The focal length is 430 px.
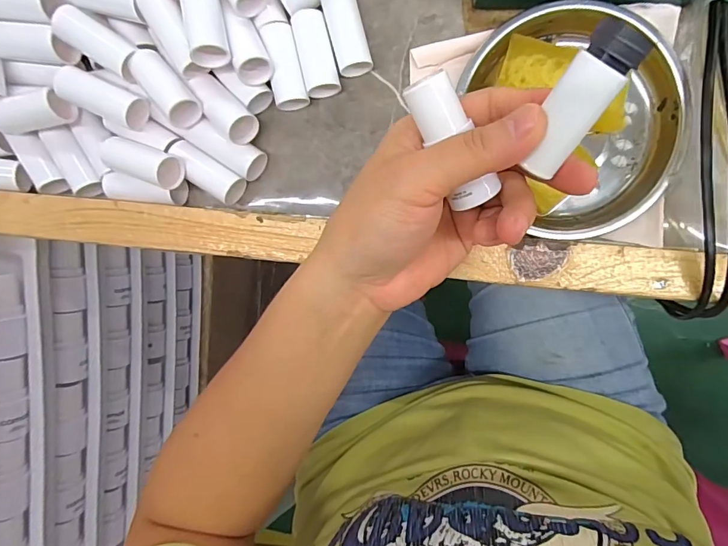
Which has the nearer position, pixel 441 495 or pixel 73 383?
pixel 441 495

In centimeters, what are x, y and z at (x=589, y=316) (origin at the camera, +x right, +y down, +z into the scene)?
(19.9, 3.9, 35.8)

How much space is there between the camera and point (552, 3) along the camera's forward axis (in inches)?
9.25

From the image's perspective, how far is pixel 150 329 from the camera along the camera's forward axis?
1.494 feet

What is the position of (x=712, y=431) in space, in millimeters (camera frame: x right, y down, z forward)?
(752, 342, 850)

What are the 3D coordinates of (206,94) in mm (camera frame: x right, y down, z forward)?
(-93, -107, 271)

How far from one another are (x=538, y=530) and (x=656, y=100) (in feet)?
0.83

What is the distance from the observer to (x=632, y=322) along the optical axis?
376 mm

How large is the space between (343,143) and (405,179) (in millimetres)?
125

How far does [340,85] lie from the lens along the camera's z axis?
0.885ft

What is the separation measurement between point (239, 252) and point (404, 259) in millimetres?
133

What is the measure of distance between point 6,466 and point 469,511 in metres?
0.32

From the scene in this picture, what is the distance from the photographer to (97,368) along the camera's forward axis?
388mm

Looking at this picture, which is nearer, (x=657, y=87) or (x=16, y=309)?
(x=657, y=87)

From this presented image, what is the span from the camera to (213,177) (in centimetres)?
28.2

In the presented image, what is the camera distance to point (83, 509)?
0.39 metres

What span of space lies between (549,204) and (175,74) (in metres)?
0.24

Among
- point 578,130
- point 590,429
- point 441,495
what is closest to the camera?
point 578,130

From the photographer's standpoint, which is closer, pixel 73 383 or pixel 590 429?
pixel 590 429

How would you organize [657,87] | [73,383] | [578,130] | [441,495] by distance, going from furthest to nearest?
[73,383], [441,495], [657,87], [578,130]

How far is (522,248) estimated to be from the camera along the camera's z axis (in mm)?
247

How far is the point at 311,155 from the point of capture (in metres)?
0.29

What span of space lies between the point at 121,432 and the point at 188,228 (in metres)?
0.26
